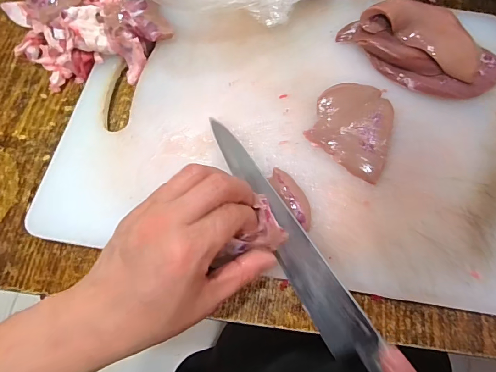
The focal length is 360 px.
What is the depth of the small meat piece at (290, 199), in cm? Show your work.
Endpoints: (272, 170), (311, 222)
True span: about 5.2 cm
Span in the image = sqrt((311 - 272)^2 + (222 - 170)^2) = 65 px
Distance = focal length * true span / span in the image = 360 * 5.2 / 65 = 28.8 cm
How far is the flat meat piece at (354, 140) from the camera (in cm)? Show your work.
Endpoints: (372, 86), (339, 164)
True span: about 7.5 cm
Span in the image = sqrt((372 - 339)^2 + (164 - 86)^2) = 85 px
Distance = focal length * true span / span in the image = 360 * 7.5 / 85 = 31.8 cm
